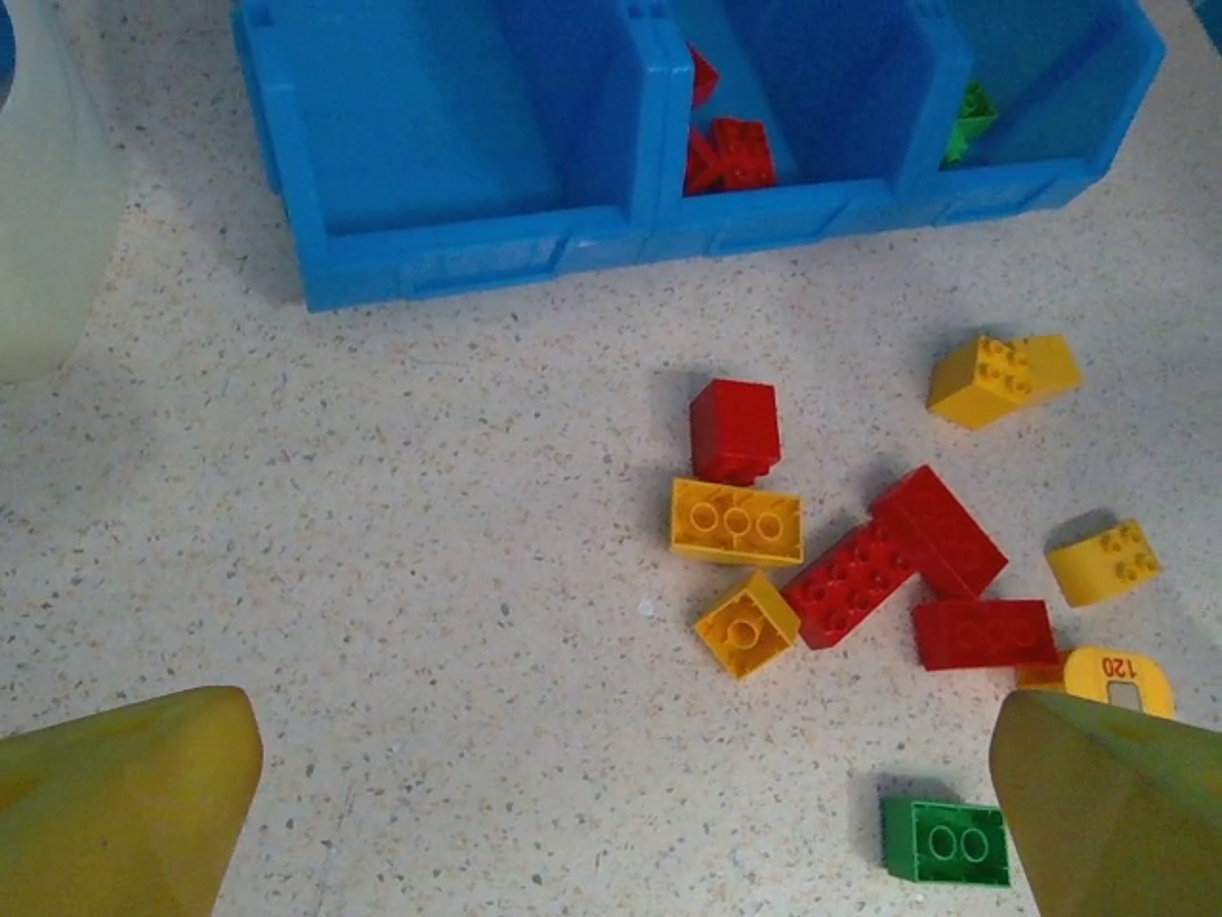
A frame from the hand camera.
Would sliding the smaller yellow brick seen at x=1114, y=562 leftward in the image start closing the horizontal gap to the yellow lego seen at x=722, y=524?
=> Yes
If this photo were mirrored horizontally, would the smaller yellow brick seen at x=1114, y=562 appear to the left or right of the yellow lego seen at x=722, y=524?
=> Left
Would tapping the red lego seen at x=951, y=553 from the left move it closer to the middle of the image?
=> No
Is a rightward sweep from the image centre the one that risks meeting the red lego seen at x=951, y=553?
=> Yes
